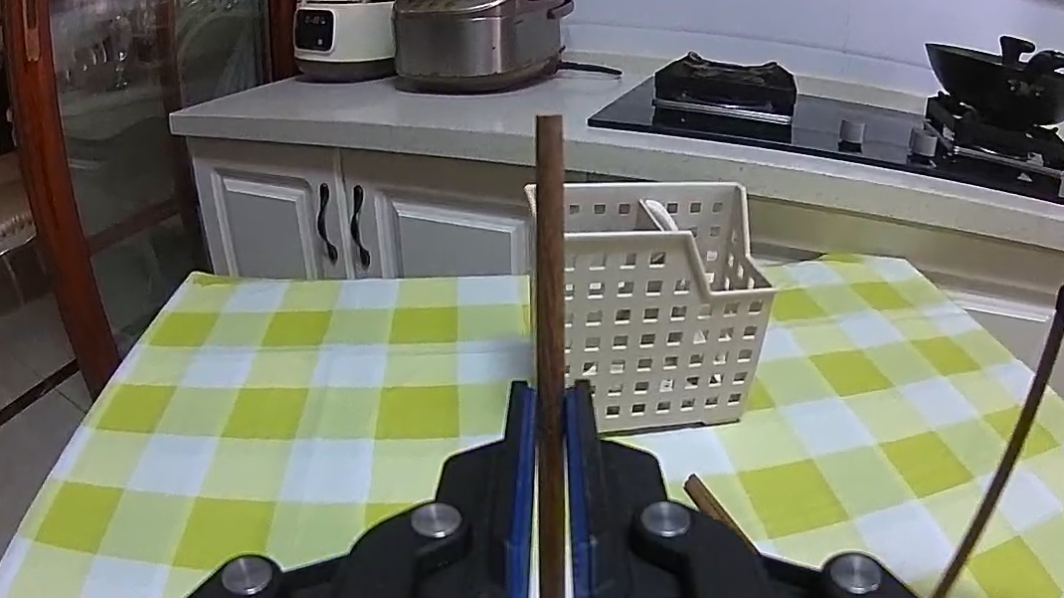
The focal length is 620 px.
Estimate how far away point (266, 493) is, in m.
0.327
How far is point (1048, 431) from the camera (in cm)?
36.2
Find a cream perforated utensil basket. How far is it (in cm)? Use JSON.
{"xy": [666, 302], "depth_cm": 35.1}
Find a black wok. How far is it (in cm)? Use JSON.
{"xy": [1009, 92], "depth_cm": 67.4}
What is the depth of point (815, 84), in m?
1.112
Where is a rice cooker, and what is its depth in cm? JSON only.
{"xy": [346, 11], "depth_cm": 106.1}
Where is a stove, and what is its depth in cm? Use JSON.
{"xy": [694, 97], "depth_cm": 88.1}
